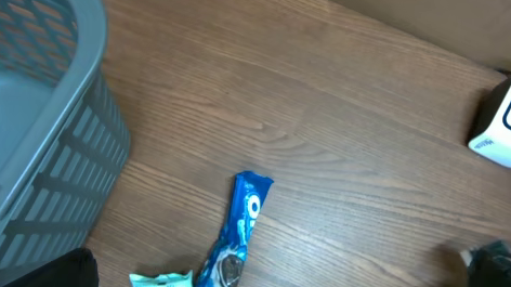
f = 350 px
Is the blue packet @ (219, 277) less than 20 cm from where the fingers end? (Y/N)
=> N
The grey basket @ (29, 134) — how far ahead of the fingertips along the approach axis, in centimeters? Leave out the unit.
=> 12.8
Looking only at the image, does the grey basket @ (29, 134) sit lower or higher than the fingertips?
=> higher
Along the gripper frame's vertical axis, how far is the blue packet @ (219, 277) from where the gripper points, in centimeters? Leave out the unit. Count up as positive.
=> -26.5
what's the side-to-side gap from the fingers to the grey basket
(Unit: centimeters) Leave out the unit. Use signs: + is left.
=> 15.5
